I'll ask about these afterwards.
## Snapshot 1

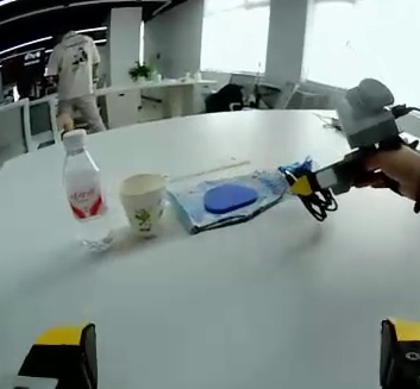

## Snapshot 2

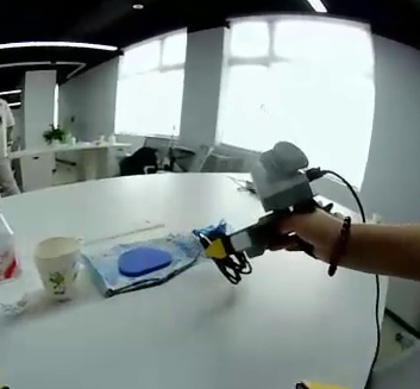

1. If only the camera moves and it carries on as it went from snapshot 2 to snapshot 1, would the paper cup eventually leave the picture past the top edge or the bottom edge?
The top edge
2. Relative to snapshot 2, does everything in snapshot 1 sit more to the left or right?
Right
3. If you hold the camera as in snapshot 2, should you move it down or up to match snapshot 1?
Down
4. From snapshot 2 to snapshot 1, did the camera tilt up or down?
Down
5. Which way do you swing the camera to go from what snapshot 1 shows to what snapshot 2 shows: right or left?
Right
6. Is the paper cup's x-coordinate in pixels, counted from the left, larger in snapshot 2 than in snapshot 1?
No
